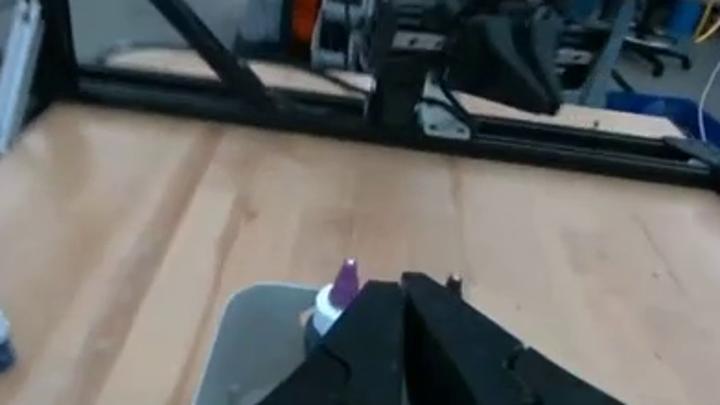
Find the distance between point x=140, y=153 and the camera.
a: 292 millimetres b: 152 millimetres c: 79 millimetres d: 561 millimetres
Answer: d: 561 millimetres
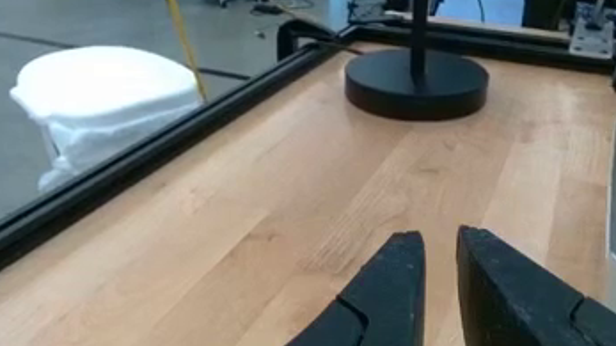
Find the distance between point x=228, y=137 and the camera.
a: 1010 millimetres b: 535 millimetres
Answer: b: 535 millimetres
